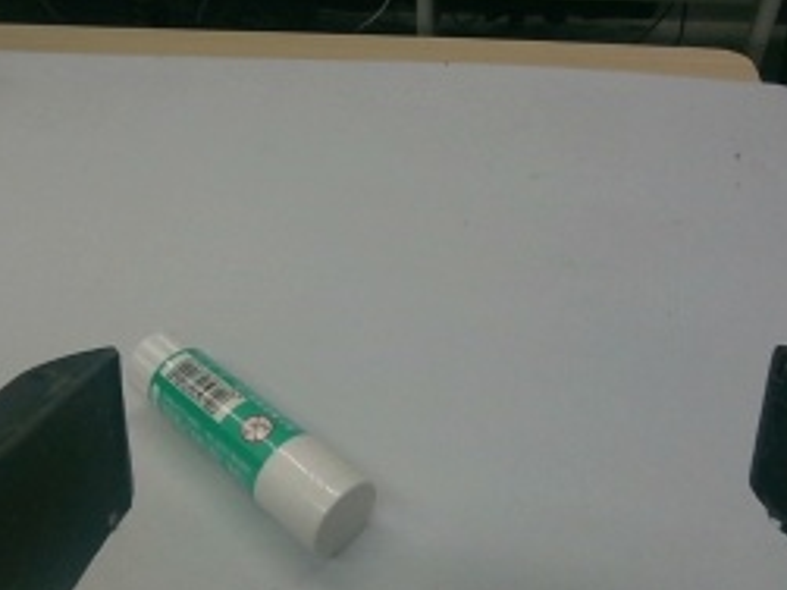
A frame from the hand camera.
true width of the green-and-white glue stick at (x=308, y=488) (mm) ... 22
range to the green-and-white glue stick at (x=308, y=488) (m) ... 0.187
